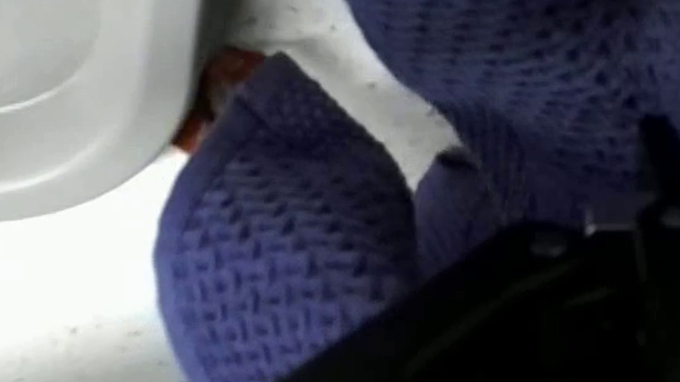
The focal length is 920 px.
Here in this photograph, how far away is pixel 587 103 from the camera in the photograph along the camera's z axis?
0.495 ft

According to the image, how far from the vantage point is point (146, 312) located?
0.279 m

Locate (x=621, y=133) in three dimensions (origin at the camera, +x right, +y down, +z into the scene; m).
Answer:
(0.047, -0.009, 0.150)

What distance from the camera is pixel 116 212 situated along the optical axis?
0.248 m

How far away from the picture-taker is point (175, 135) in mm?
206

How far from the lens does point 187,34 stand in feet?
0.592

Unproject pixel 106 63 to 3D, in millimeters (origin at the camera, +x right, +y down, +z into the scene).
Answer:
(-47, -27, 201)

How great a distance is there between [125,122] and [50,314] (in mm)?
100

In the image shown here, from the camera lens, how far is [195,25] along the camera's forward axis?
17.9 cm

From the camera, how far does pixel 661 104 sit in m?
0.142

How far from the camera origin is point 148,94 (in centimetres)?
19.4

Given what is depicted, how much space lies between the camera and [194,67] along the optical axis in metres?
0.188

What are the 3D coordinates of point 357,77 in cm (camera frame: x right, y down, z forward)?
(0.4, -2.6, 20.9)

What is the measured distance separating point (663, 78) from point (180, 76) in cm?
9.6
